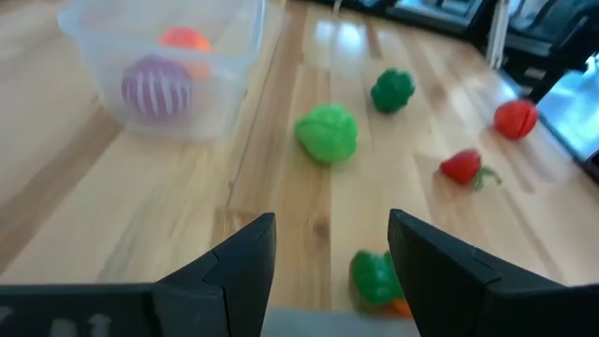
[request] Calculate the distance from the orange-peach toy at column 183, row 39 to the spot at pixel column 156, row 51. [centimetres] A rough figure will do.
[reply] 11
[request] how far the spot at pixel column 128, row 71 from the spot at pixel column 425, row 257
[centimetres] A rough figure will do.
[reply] 21
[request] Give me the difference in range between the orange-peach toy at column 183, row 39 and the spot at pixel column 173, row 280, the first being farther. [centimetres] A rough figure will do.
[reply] 23
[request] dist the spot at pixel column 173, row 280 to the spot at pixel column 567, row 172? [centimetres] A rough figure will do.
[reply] 46
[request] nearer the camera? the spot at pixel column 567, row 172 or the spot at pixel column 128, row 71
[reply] spot at pixel column 128, row 71
